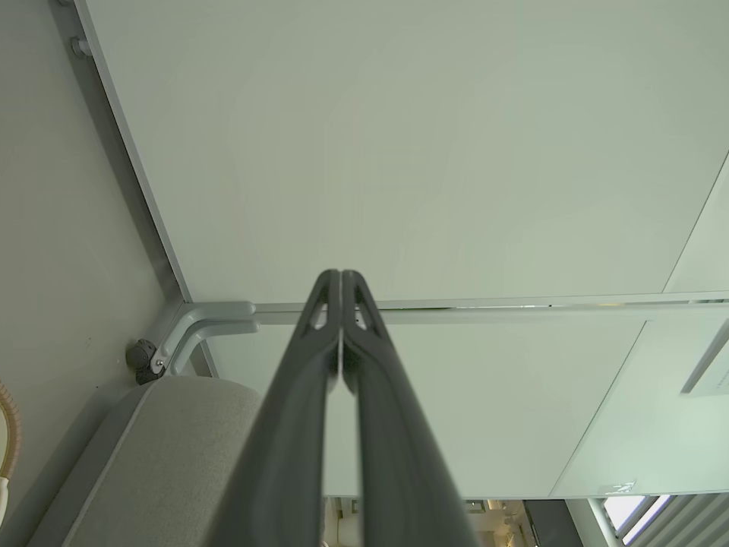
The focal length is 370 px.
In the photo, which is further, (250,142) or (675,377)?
(675,377)

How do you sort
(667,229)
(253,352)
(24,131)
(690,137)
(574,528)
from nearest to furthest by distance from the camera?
1. (24,131)
2. (690,137)
3. (667,229)
4. (253,352)
5. (574,528)

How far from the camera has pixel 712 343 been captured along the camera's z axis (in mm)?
1033

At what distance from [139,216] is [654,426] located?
1630mm

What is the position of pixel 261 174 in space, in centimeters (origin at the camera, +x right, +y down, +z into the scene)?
(-20.1, -19.6, 71.9)

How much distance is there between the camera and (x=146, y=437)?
57.9 centimetres

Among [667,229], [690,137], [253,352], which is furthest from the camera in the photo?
[253,352]

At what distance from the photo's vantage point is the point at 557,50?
0.598 meters

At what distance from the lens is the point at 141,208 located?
82.0 cm

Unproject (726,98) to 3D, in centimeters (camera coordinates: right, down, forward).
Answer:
(61.0, -29.5, 64.2)

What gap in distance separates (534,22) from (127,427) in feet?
3.029

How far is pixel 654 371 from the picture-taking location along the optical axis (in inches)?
43.04

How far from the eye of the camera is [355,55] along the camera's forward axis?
599 mm

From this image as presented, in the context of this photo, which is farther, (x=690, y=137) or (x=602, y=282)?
(x=602, y=282)

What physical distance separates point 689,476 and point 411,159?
1.679m

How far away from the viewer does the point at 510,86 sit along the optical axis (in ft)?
2.070

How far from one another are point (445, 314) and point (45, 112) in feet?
2.983

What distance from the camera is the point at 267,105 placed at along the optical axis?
25.31 inches

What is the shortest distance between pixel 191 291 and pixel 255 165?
1.262 feet

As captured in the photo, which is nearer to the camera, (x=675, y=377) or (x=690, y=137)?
(x=690, y=137)

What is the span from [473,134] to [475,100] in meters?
0.058

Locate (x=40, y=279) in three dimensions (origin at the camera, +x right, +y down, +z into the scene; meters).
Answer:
(-0.523, 0.011, 0.550)

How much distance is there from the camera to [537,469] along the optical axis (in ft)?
4.623
